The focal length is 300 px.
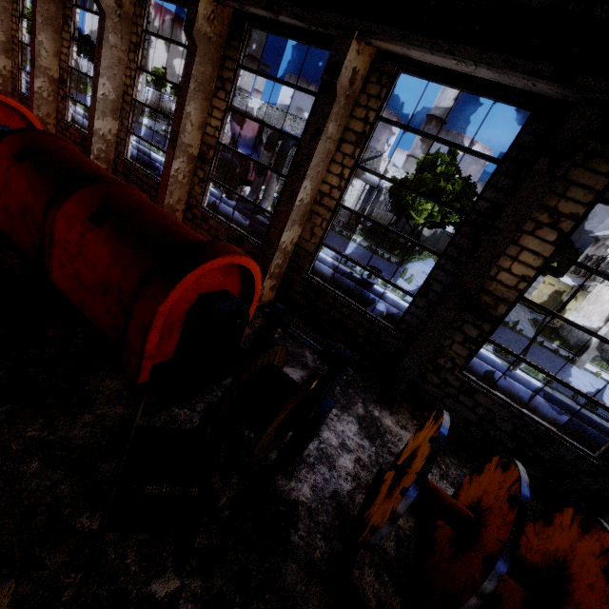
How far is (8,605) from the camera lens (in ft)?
8.20

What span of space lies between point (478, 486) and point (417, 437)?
0.91 meters

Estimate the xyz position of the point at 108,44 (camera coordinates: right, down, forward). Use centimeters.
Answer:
(-642, -850, 995)

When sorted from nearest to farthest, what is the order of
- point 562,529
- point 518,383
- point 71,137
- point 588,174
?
point 562,529, point 588,174, point 518,383, point 71,137

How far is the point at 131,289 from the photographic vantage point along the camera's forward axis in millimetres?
4750

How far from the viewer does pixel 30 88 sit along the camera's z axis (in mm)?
12547

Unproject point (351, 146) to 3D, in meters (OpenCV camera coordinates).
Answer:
(1.12, -3.76, 7.23)

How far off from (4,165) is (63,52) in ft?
32.9

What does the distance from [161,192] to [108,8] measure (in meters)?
5.91

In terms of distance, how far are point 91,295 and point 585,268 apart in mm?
8879

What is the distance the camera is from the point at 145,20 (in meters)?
9.88

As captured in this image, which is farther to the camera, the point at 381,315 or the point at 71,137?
the point at 71,137

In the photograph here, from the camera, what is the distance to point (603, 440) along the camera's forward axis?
8414 millimetres

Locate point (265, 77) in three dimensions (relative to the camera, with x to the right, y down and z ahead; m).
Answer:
(-1.02, -6.01, 8.06)

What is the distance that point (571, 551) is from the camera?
3.38m

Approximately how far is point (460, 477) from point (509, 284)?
3978 millimetres

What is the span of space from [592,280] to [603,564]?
36.4 m

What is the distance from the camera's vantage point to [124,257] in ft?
16.0

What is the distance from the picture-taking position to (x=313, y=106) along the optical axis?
755 cm

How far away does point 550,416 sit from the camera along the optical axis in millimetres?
8828

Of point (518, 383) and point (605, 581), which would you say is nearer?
point (605, 581)

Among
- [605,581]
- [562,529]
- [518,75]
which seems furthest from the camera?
[518,75]

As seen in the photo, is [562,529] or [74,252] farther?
[74,252]
